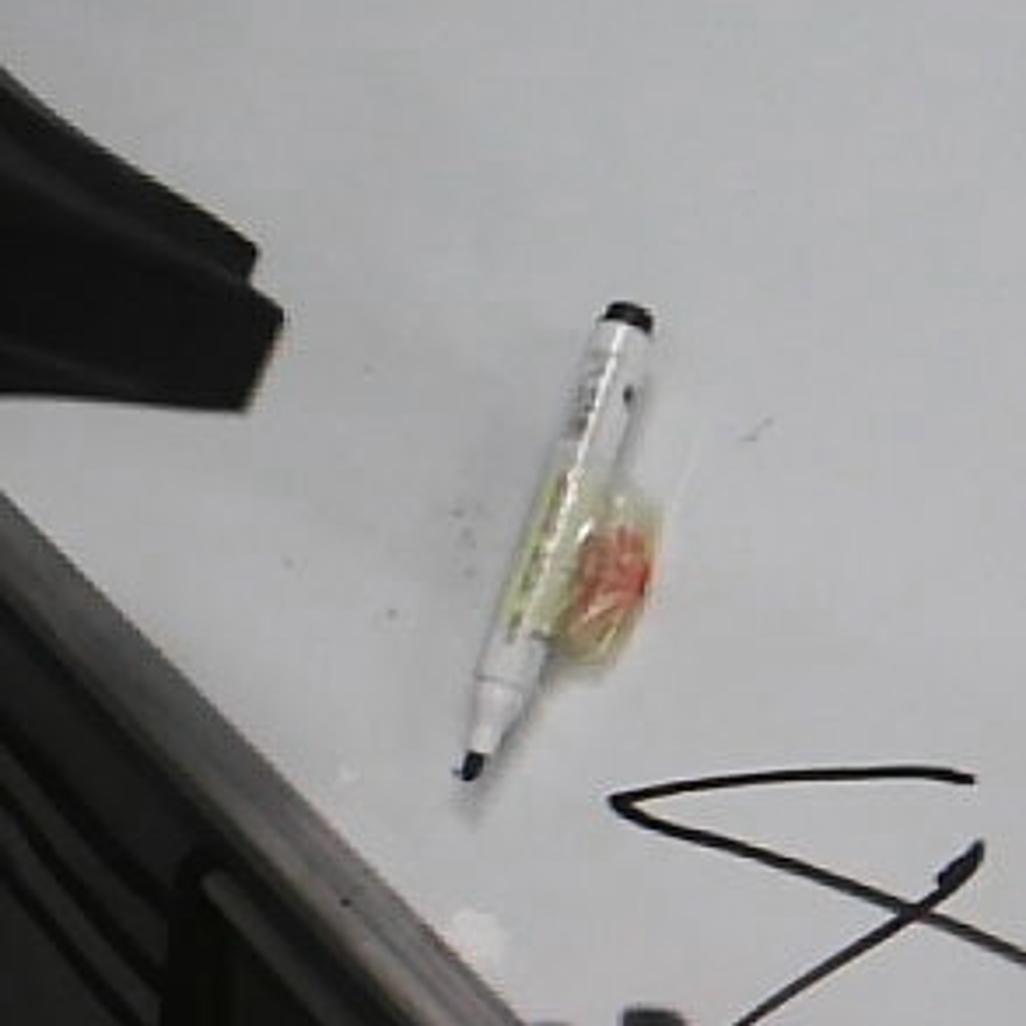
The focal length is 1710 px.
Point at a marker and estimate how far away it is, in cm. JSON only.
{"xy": [583, 460], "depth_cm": 43.2}
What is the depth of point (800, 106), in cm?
46.4
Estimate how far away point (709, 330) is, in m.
0.451
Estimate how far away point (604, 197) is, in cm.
48.0
